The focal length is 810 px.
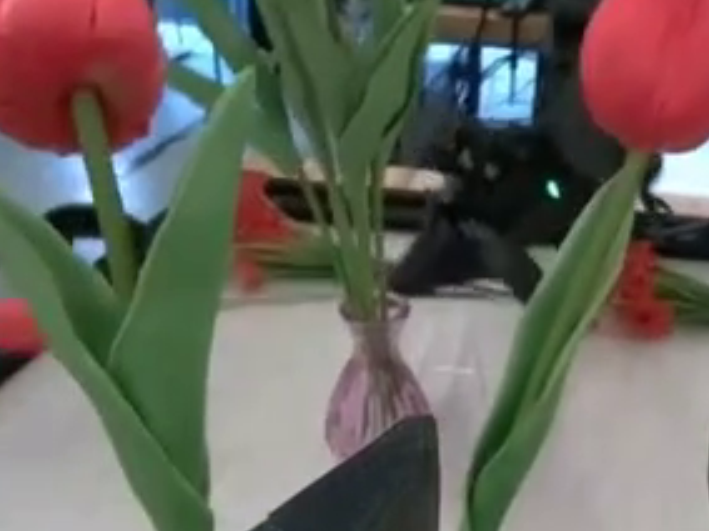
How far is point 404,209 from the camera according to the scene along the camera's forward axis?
2.673 feet

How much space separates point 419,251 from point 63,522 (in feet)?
0.870

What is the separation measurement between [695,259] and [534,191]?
30.8 cm

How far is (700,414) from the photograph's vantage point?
510 millimetres

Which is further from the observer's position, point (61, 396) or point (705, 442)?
point (61, 396)

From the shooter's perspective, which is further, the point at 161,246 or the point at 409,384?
the point at 409,384

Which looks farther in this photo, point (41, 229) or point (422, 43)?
point (422, 43)

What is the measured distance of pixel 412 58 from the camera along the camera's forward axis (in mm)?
345

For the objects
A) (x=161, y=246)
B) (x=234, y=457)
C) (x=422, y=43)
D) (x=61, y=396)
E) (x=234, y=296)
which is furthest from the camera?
(x=234, y=296)

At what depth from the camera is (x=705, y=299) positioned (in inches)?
23.99

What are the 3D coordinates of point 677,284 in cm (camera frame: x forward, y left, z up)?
(62.1, -26.0, -1.4)

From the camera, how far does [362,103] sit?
34.2 cm

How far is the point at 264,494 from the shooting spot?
466 millimetres

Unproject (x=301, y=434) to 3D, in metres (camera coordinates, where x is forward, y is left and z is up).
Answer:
(0.515, 0.031, -0.106)

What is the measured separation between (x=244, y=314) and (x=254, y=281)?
0.142ft

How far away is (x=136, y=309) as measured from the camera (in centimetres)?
14.9

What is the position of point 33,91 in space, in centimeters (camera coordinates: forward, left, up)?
(14.3, 5.0, 2.8)

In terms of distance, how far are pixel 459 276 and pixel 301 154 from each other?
195 mm

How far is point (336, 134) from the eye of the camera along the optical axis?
13.72 inches

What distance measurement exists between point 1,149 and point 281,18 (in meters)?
3.493

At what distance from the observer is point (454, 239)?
0.530 metres

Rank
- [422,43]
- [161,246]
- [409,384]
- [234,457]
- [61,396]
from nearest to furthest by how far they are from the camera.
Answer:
[161,246], [422,43], [409,384], [234,457], [61,396]

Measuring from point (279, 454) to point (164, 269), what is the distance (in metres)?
0.367
